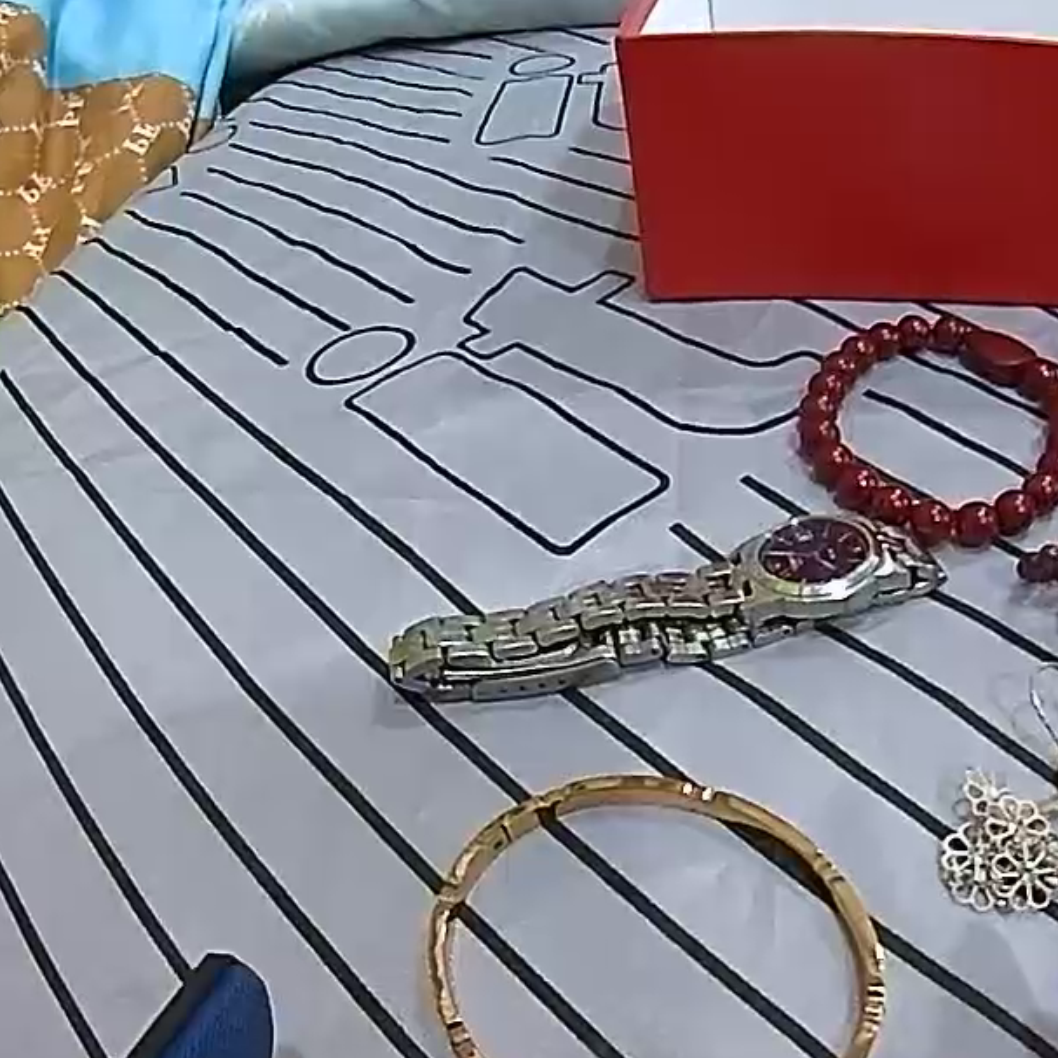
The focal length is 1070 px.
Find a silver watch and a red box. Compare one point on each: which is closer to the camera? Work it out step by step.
Silver watch: at (820, 569), depth ~ 17.4 cm
Red box: at (945, 112), depth ~ 19.8 cm
Compare the depths: 17.4 < 19.8
Closer to the camera: silver watch
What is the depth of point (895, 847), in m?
0.145
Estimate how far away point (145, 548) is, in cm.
20.2
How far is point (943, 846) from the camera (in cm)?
14.3
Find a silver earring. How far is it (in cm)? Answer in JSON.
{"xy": [1004, 860], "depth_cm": 14.1}
